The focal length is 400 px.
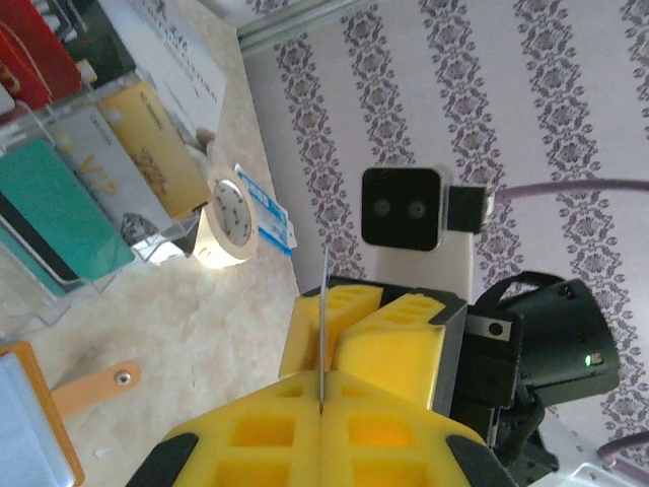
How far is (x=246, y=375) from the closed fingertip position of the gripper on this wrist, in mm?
418

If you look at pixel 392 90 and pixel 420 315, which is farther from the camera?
pixel 392 90

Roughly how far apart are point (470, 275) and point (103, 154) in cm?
21.7

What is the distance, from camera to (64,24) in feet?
0.70

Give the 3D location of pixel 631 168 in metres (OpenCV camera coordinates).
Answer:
(0.468, -0.116, 0.589)

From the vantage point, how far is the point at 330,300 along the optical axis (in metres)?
0.16

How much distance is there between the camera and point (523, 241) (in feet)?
2.11

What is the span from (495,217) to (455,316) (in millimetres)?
566

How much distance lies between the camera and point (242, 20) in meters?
0.70

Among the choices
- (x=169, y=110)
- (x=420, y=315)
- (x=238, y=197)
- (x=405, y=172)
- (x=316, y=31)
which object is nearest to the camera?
(x=420, y=315)

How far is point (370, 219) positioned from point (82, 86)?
0.18 m

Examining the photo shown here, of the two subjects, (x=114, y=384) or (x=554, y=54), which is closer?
(x=114, y=384)

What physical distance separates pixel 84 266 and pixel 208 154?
0.722 ft

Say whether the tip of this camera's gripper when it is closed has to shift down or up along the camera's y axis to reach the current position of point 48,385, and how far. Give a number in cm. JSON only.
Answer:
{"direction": "down", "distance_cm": 5.6}

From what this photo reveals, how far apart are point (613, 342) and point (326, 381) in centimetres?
21.2

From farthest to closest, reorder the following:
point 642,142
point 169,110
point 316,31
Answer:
point 316,31 → point 642,142 → point 169,110

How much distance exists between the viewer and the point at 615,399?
0.62 metres

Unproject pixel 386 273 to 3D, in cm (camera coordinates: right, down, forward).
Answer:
(3.7, 1.4, 21.5)

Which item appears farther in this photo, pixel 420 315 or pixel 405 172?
pixel 405 172

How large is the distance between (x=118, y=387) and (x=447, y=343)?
0.24 metres

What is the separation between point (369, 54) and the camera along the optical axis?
27.27 inches

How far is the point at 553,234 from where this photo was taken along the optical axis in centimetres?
63.0

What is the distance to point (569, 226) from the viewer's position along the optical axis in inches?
24.48

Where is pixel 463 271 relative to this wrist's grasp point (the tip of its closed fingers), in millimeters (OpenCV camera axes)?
(72, -22, 103)

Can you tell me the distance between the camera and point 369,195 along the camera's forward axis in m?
0.21

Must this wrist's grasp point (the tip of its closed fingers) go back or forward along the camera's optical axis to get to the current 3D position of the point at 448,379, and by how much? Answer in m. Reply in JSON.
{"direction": "forward", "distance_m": 0.056}

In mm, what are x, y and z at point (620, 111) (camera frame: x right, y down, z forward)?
(450, -202, 587)
